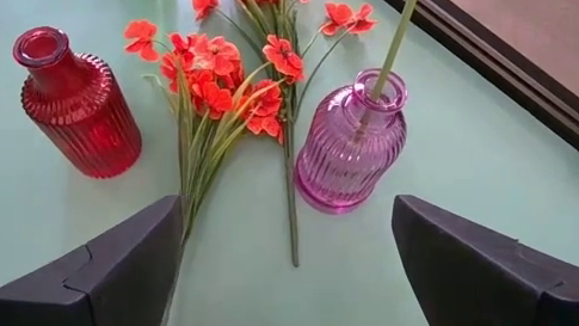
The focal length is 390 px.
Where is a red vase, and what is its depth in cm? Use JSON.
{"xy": [73, 100], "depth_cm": 24.1}
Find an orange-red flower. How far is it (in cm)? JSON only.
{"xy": [279, 53], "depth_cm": 32.5}
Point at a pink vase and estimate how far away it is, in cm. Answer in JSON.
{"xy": [356, 135], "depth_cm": 23.6}
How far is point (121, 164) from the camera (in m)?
0.31
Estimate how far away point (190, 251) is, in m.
0.29
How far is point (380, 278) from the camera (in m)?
0.29
